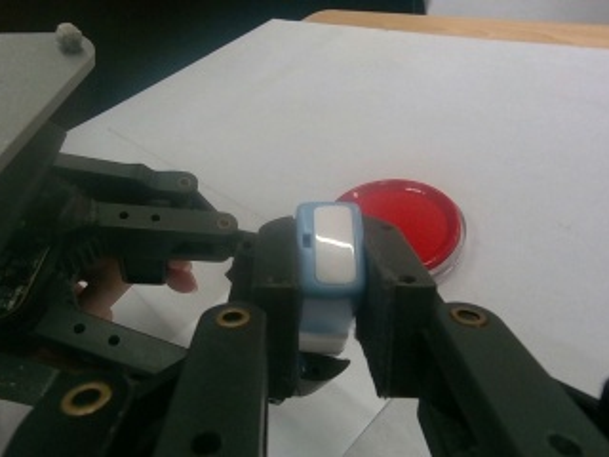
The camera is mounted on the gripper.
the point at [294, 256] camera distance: 0.084 m
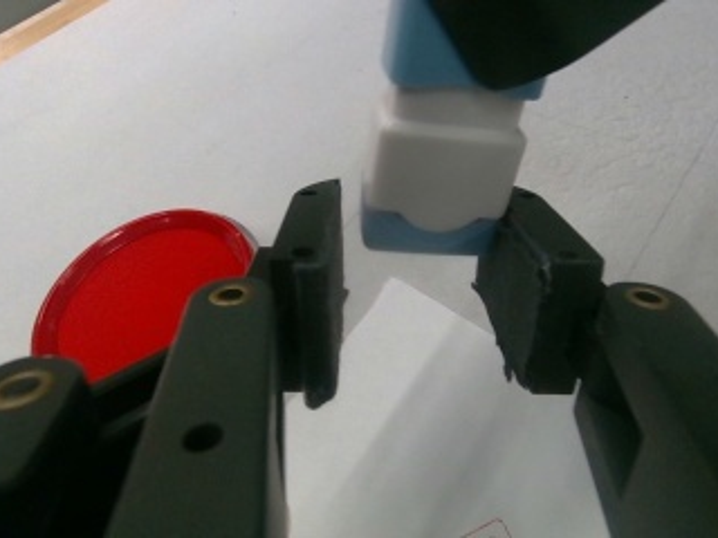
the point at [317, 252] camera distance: 0.086 m
